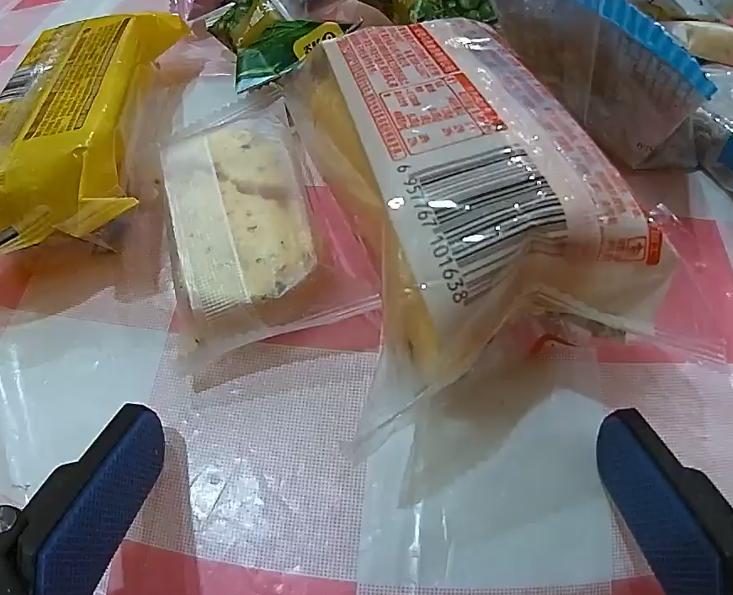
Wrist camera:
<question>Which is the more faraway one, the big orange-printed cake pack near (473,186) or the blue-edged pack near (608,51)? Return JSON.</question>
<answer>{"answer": "blue-edged pack"}</answer>
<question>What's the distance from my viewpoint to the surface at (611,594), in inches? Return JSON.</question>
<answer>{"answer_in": 3.6}</answer>
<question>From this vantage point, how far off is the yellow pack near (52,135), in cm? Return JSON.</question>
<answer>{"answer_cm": 12.1}</answer>
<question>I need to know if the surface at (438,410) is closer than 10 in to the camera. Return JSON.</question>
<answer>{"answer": true}</answer>
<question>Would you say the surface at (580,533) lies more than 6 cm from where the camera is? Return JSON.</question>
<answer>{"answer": true}</answer>
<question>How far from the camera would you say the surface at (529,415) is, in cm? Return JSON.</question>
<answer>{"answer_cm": 11.7}</answer>
